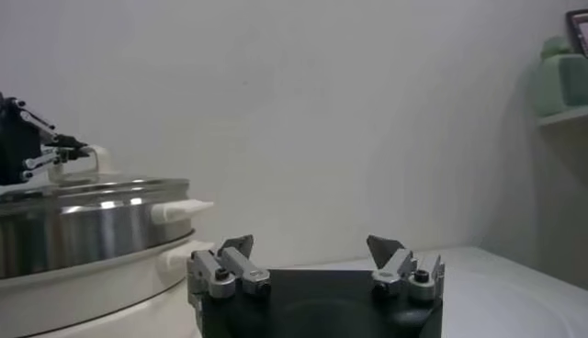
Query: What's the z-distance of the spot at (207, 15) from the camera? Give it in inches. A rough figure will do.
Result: Looks like 29 inches.
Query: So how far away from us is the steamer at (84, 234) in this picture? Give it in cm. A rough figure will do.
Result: About 30 centimeters.
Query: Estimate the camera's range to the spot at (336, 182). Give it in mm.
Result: 723 millimeters, roughly.
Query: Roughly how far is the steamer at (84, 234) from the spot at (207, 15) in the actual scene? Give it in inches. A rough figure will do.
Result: My estimate is 24 inches.
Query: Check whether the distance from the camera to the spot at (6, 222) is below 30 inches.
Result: Yes.
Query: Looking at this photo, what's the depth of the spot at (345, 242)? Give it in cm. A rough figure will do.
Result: Around 72 centimeters.
